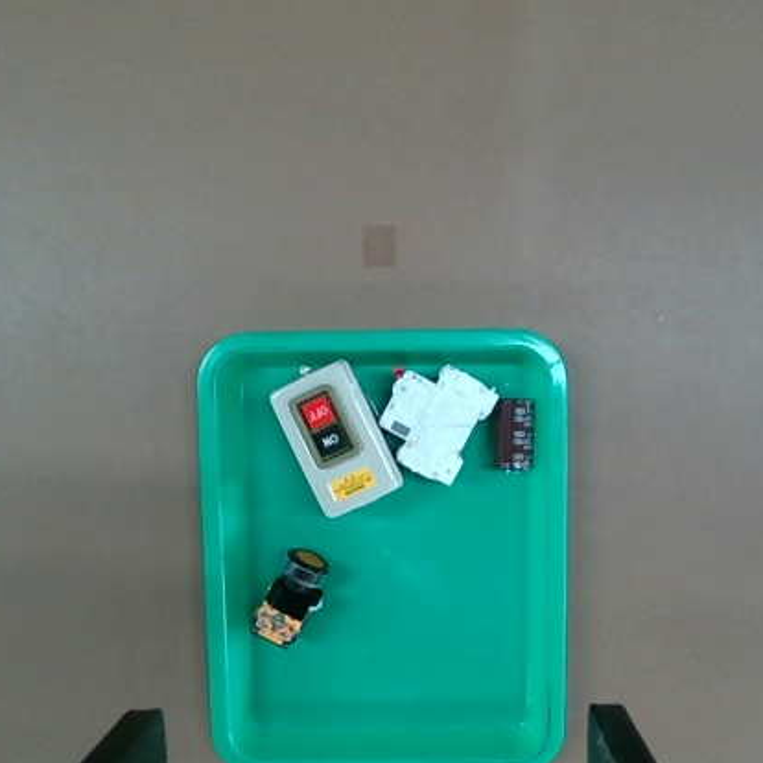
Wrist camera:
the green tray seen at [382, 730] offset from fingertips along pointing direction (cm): 37.6
